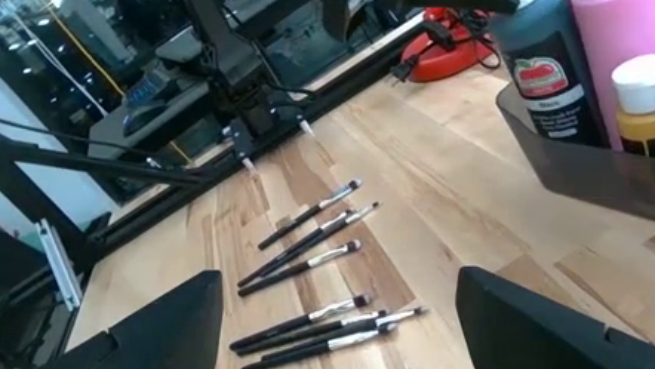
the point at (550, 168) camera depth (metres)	0.364
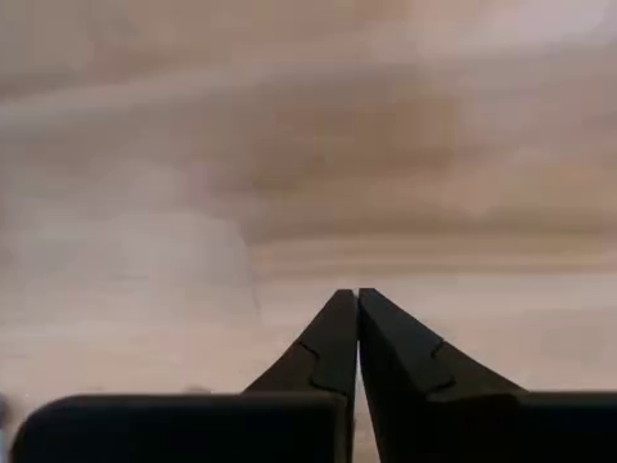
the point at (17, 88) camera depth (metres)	0.139
